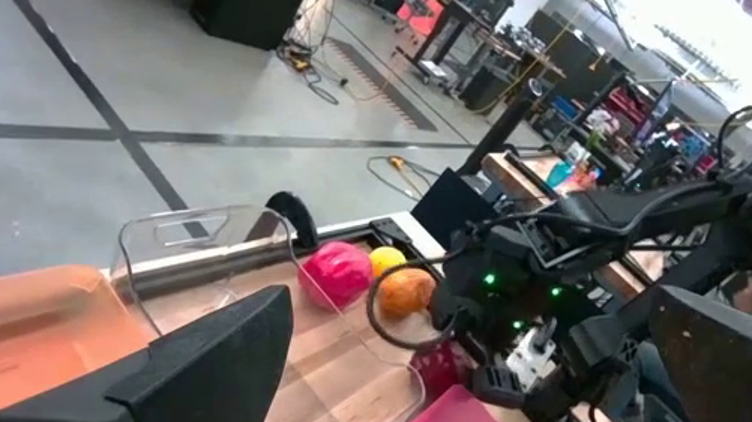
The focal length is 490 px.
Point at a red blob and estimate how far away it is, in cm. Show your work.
Position in the image: (336, 266)
Opposite edges: (309, 298), (362, 252)
Size in the image = sqrt((362 - 309)**2 + (298 - 252)**2) = 70 px
Real size ~ 8.4 cm
Depth = focal length * real size / size in the image = 490 * 8.4 / 70 = 58.8 cm
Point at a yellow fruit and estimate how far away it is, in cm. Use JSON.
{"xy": [388, 257], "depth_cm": 69.5}
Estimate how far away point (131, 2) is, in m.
2.841
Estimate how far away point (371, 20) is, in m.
5.918
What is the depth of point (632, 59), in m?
4.582
